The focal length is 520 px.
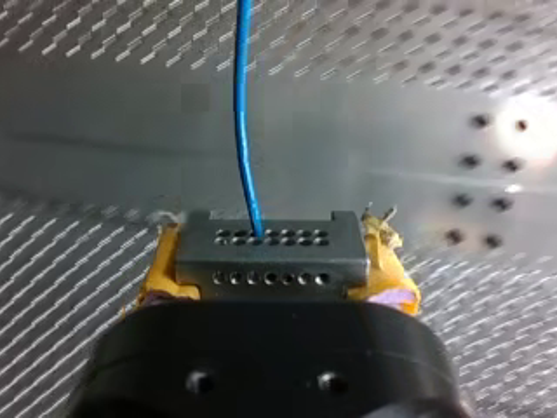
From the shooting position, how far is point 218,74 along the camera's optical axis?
1.331 ft

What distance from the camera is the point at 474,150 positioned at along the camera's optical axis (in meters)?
0.404

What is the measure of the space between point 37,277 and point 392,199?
31.5 cm

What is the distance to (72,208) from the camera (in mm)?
442

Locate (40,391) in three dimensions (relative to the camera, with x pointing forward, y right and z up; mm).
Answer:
(485, -222, -170)

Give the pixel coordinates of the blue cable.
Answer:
(241,114)

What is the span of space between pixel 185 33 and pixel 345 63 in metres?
0.124

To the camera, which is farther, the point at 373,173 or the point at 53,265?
the point at 53,265

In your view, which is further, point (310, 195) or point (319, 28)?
point (310, 195)

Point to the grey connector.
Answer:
(268, 237)

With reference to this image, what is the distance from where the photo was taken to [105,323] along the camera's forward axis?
1.523ft

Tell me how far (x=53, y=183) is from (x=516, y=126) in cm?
37.3

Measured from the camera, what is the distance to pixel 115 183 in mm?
434

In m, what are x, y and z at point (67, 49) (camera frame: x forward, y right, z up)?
(0.411, -0.166, 0.125)

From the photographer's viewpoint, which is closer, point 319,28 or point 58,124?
point 319,28

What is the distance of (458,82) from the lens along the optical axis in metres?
0.393

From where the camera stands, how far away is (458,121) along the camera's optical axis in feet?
1.311

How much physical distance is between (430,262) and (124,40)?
30.0cm

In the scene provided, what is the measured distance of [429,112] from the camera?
15.73 inches
